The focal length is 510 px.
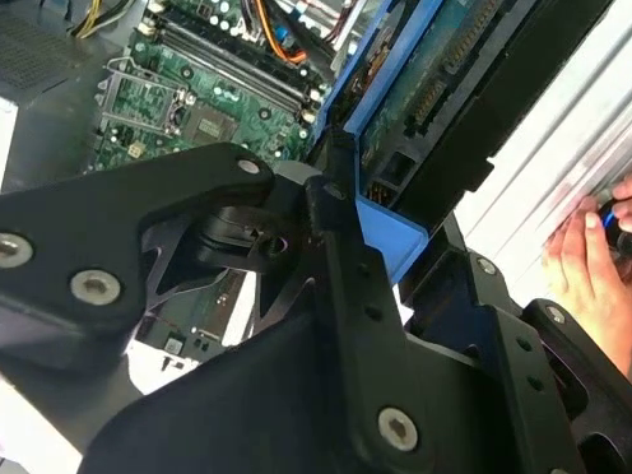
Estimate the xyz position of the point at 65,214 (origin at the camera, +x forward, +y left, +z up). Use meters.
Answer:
(0.077, 0.037, 0.003)

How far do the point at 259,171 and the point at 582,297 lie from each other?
1.527 feet

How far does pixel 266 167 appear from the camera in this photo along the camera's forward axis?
0.115m

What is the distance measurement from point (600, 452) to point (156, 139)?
0.452m

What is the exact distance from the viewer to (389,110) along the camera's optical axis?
0.127 meters

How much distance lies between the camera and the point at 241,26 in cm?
38.6

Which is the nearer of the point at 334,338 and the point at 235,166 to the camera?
the point at 334,338

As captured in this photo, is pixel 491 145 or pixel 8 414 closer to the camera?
pixel 8 414

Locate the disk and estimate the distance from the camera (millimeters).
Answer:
[479,47], 102 millimeters

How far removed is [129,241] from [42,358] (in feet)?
0.064

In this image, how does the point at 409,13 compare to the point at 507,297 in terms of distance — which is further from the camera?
the point at 409,13

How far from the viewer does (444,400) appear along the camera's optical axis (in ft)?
0.261

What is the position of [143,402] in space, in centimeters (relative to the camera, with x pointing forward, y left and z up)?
(6.3, 2.1, -2.0)

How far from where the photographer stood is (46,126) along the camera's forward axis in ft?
1.226

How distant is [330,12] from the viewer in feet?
1.161

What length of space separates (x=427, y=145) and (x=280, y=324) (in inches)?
2.26

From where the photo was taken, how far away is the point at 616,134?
0.443 metres

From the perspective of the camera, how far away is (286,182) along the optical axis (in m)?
0.118
